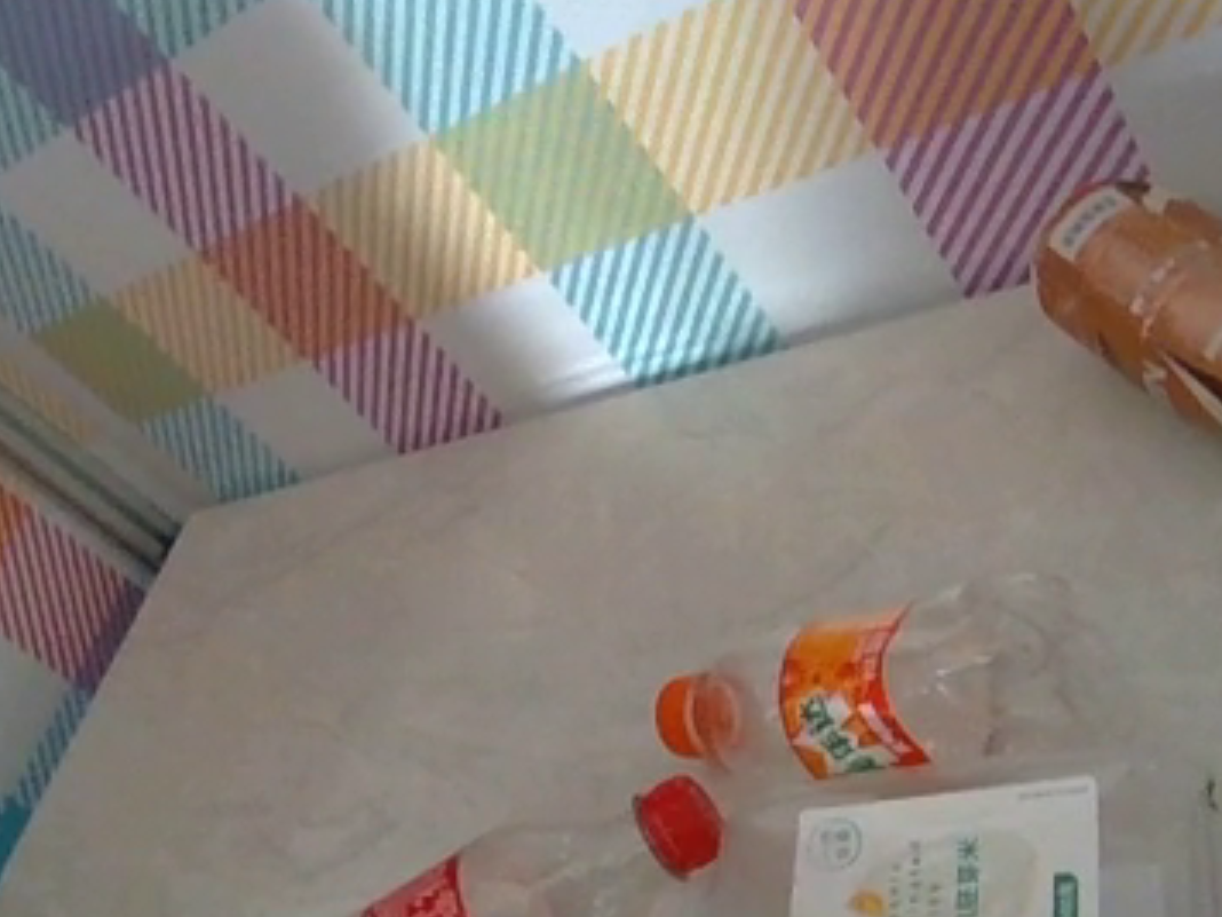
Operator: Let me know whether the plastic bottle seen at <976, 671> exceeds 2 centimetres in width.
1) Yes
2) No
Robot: 1
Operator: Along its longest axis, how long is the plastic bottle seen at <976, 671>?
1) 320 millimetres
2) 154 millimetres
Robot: 2
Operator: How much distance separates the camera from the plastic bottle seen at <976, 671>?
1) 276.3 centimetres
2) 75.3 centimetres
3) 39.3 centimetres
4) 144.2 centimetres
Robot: 3
